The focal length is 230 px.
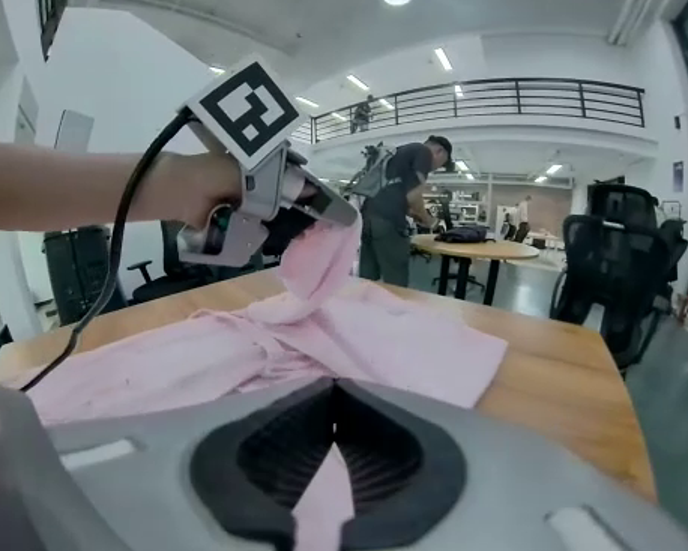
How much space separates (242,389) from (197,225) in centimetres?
22.4

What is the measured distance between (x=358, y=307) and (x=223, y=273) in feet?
7.235

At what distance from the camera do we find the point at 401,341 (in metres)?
0.389

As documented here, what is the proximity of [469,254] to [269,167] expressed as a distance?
1370mm

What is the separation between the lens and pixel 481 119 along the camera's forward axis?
3.477 m

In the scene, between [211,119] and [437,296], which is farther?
[437,296]

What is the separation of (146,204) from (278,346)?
0.302 meters

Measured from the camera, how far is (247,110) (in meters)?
0.125

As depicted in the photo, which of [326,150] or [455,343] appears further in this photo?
[326,150]

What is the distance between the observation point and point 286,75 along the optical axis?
5706mm

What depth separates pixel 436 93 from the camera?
159.10 inches

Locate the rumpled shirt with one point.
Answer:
(367, 334)

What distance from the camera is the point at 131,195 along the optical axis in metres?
0.128

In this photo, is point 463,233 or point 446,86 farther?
point 446,86

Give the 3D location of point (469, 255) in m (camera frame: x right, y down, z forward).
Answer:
(0.753, -0.113, 1.263)

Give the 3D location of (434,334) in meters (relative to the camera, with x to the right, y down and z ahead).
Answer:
(0.172, 0.111, 0.409)

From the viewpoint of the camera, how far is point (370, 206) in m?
1.431

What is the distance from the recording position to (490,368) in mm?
302
